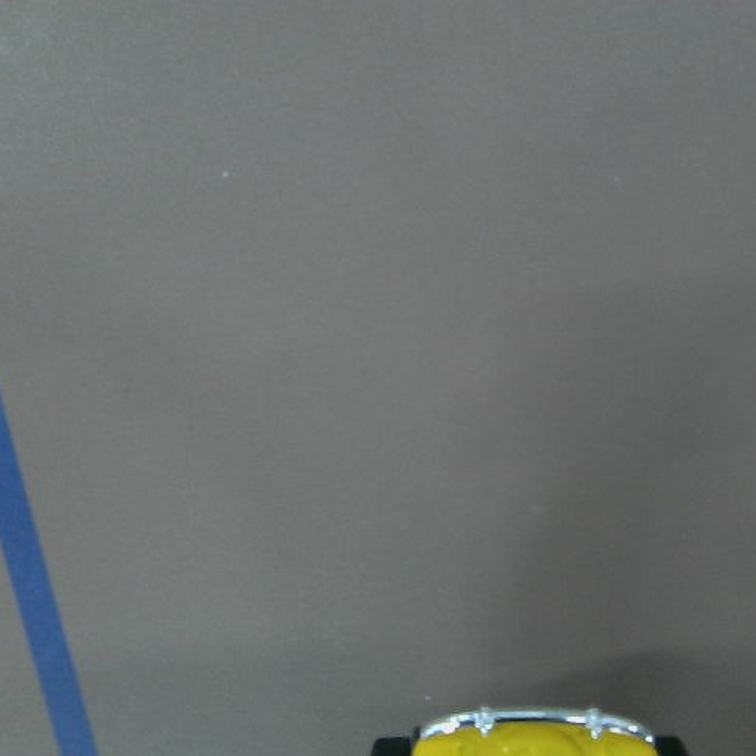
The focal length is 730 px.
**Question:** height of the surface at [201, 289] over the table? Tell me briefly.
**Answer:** It's 0.0 cm up.

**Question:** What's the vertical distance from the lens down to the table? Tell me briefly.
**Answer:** The camera is at 19.3 cm.

